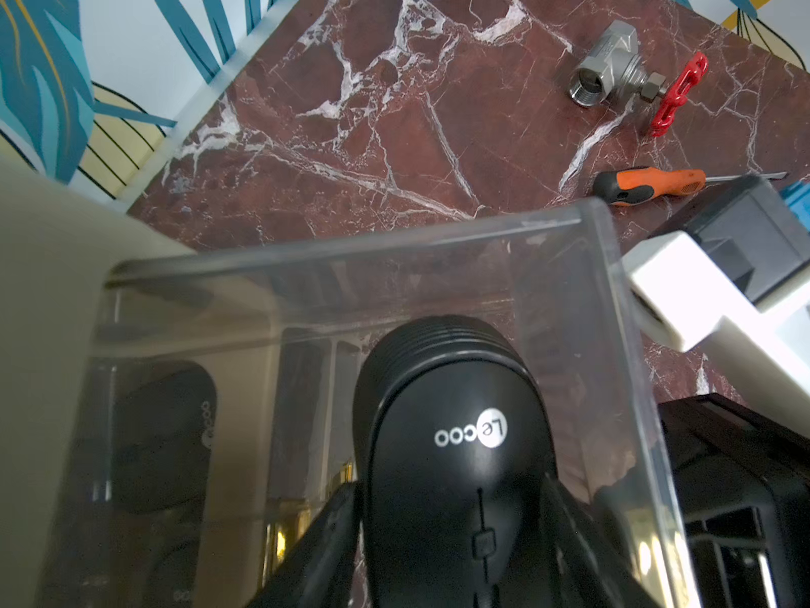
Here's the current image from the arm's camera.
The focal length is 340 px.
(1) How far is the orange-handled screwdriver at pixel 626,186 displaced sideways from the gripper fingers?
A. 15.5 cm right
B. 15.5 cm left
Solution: A
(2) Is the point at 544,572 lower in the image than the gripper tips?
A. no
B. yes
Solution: B
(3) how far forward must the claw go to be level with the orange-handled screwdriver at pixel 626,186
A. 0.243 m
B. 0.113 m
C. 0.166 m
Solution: A
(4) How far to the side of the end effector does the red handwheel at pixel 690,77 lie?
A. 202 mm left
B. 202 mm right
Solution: B
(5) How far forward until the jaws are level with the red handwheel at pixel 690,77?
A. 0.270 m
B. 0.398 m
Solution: A
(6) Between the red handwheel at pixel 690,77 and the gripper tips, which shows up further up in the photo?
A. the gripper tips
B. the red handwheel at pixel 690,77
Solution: B
